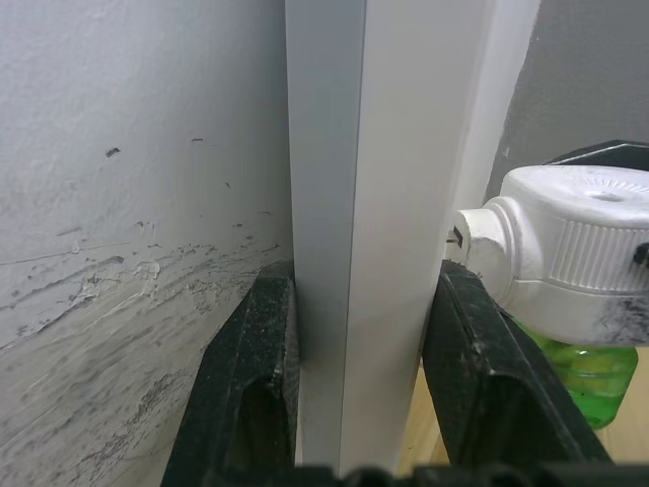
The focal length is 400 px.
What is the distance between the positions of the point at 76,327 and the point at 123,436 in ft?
0.113

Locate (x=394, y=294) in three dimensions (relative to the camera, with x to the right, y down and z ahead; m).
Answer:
(0.014, 0.010, 0.075)

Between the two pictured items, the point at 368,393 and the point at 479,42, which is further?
the point at 368,393

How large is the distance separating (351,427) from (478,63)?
0.264ft

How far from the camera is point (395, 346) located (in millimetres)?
82

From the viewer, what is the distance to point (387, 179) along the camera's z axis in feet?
0.214

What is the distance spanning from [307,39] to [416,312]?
0.173 ft

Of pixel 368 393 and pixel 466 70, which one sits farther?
pixel 368 393

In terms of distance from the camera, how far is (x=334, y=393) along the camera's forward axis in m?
0.088

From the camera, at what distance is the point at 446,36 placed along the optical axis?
59mm

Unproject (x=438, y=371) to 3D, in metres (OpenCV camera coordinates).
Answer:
(0.023, 0.025, 0.075)

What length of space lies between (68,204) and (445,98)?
6.6cm

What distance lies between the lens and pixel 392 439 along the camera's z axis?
4.01 inches

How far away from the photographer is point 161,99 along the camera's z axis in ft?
0.248

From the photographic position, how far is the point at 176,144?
0.081m

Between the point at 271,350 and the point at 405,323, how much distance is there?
2.9cm

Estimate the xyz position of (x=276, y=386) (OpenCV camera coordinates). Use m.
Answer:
(-0.007, 0.023, 0.062)

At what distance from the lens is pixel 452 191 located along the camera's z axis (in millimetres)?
69

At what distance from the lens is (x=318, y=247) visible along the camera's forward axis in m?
0.074

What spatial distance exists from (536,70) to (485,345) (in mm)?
681
